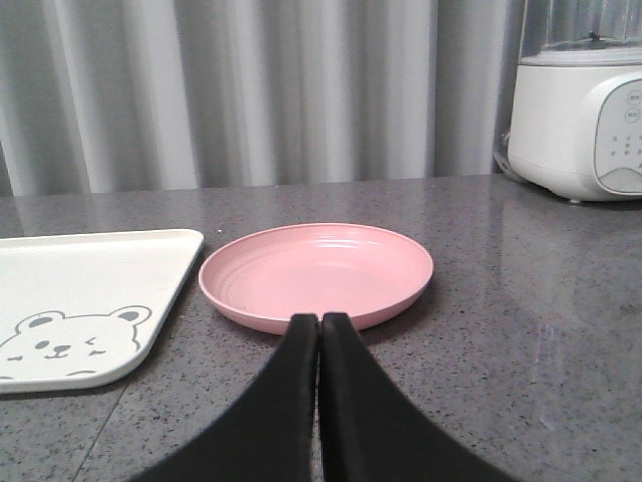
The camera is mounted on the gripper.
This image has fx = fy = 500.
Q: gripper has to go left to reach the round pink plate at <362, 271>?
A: no
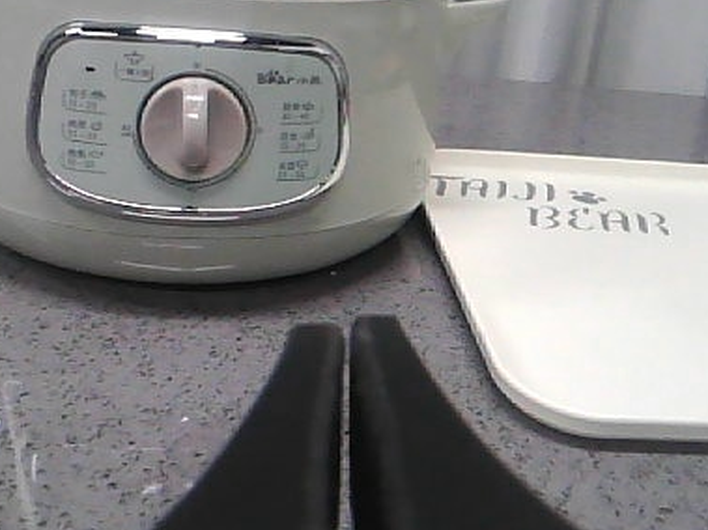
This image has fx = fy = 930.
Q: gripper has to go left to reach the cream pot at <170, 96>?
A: yes
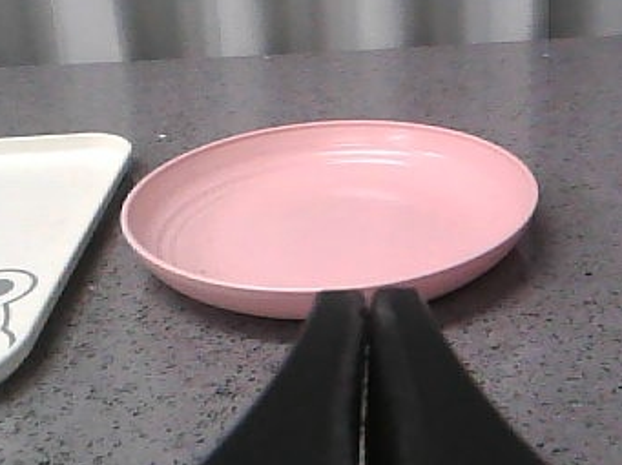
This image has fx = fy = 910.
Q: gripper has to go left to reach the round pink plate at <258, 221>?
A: yes
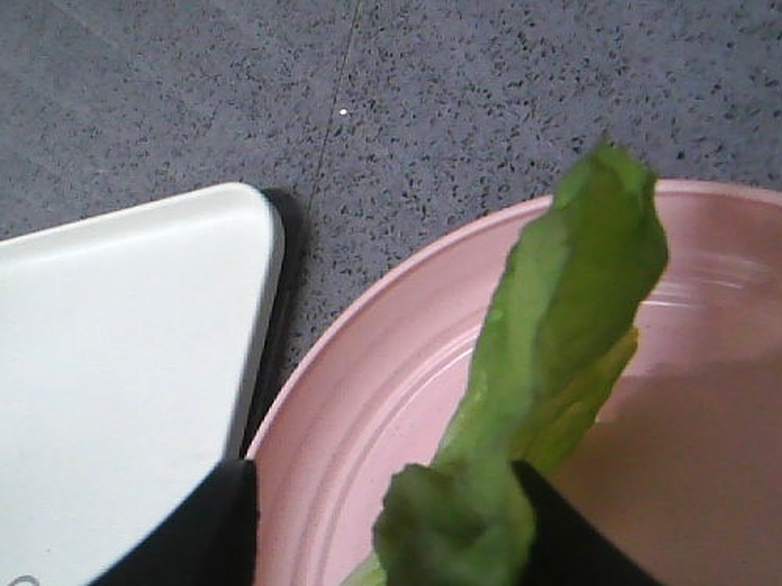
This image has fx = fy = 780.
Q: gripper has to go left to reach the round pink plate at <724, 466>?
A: no
